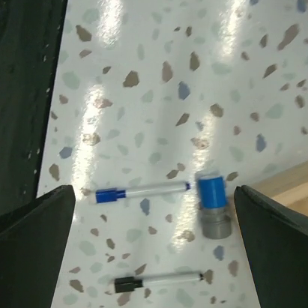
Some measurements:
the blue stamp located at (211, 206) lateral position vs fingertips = right by 0.06 m
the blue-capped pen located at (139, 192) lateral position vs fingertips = left by 0.02 m
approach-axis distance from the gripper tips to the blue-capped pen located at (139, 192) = 0.10 m
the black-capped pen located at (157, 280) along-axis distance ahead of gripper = 0.03 m
